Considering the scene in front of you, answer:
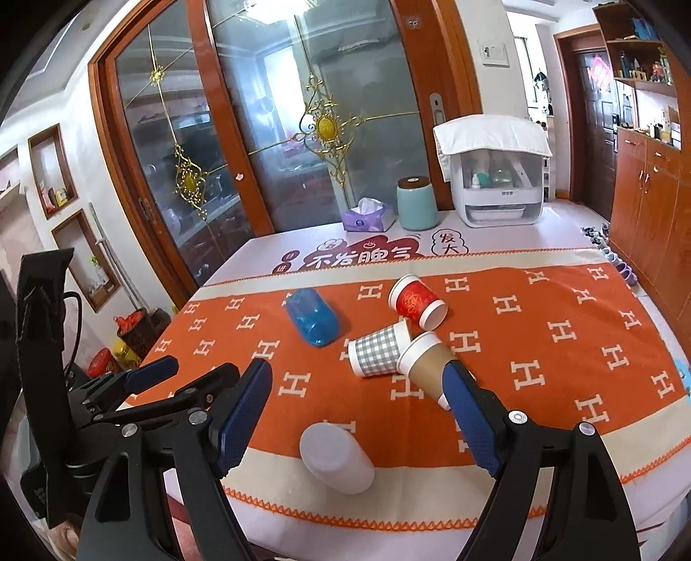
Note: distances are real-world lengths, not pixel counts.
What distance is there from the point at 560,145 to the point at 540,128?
2918 mm

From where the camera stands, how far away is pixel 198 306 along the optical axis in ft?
2.204

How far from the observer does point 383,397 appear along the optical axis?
346mm

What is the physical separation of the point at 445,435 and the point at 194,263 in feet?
5.641

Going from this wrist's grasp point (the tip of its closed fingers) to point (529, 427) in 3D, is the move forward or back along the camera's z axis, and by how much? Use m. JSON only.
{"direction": "back", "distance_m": 0.064}

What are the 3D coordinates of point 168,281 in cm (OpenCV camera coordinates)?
(-109.3, -9.1, 125.0)

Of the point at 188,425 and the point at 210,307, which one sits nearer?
the point at 188,425

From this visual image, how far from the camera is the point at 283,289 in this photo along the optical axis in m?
0.628

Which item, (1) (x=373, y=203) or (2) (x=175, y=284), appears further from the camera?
(2) (x=175, y=284)

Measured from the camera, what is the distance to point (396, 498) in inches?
9.12

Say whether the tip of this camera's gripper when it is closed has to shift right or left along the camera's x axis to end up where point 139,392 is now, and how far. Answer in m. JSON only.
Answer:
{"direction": "left", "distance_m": 0.178}

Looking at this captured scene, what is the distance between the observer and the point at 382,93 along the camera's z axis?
0.638 m

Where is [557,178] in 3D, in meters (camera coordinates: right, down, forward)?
(2.536, -1.495, 2.392)

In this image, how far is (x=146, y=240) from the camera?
1076mm

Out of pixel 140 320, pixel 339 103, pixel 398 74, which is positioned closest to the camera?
pixel 398 74

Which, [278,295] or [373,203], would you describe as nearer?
[278,295]

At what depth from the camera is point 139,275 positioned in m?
1.278

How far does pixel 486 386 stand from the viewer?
12.43 inches

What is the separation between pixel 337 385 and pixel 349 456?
0.574 feet

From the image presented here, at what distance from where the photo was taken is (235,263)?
848 millimetres

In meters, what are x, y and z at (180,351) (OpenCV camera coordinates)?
(-0.426, 0.131, 0.525)

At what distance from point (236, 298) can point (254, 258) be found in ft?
0.727

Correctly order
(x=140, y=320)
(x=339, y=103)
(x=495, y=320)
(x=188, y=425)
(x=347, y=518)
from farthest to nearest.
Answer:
1. (x=140, y=320)
2. (x=339, y=103)
3. (x=495, y=320)
4. (x=347, y=518)
5. (x=188, y=425)

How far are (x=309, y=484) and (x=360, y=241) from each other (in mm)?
621

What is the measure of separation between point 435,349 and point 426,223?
1.603 feet

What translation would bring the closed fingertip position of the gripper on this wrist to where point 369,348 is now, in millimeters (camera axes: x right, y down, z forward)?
(15, 33, 219)

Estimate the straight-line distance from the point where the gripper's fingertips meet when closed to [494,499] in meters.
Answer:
0.092
